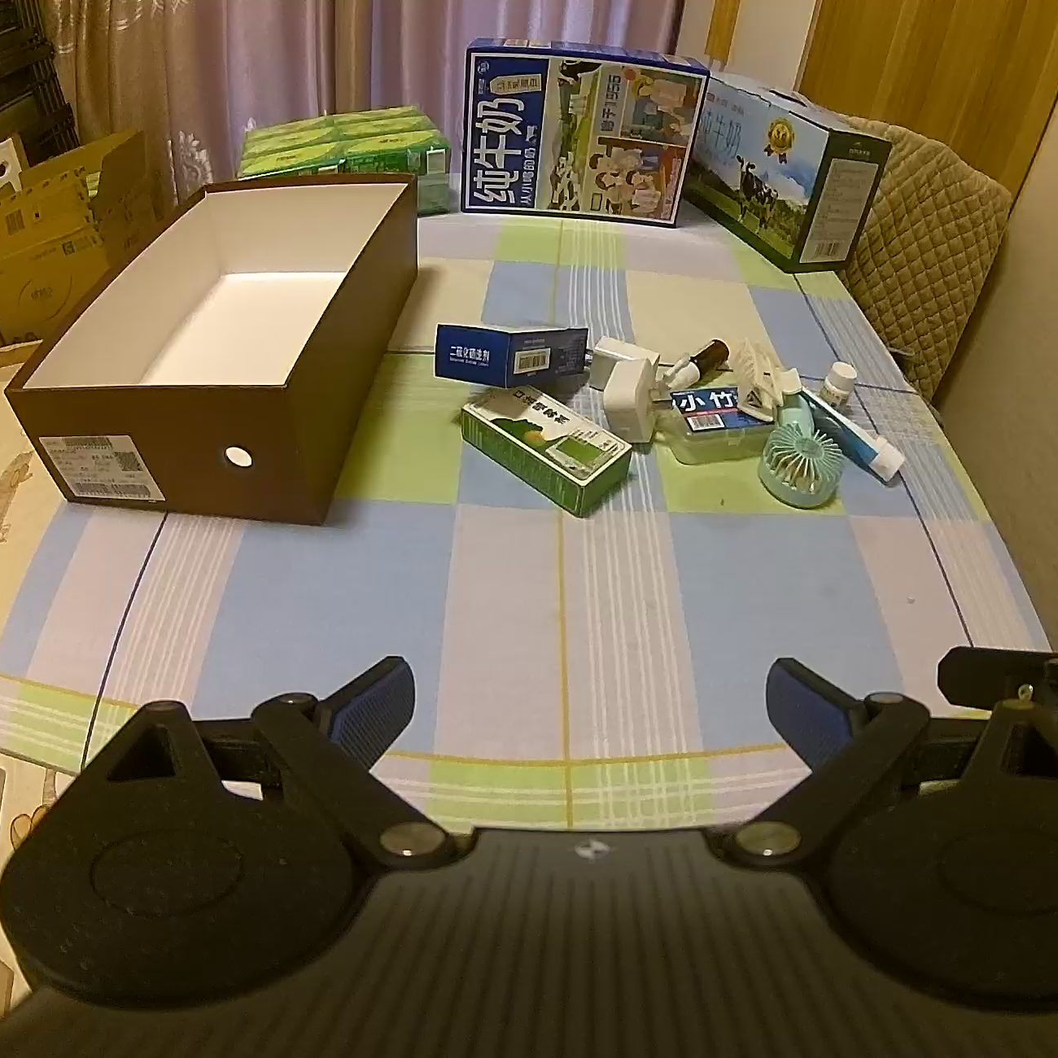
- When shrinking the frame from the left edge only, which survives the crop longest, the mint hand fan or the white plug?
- the mint hand fan
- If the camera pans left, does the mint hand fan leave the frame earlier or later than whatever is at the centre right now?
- earlier
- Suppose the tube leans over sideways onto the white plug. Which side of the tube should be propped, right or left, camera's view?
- left
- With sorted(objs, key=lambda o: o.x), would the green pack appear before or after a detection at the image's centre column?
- before
